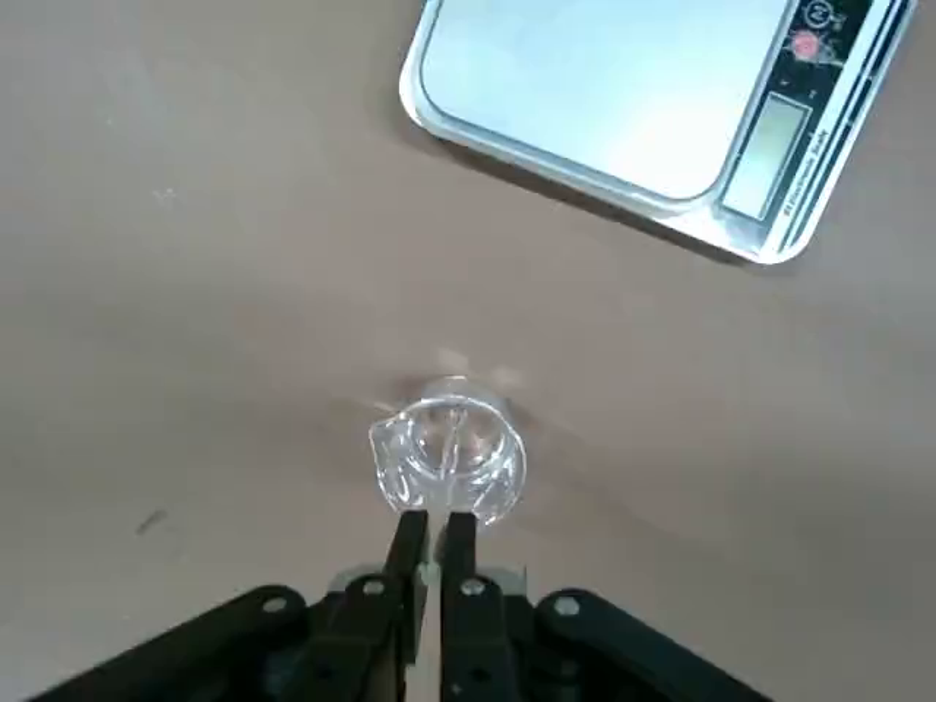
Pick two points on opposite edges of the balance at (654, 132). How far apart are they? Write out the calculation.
True span ~ 19.7 cm
Edges: (429, 132), (859, 132)
Span in pixels = 859 - 429 = 430 px
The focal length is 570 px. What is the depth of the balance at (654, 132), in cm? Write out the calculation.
Distance = focal length * true span / span in pixels = 570 * 19.7 / 430 = 26.1 cm
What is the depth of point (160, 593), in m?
0.311
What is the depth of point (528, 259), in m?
0.286
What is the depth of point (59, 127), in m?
0.281
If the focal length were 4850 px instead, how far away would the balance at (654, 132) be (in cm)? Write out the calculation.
Distance = focal length * true span / span in pixels = 4850 * 19.7 / 430 = 222.2 cm
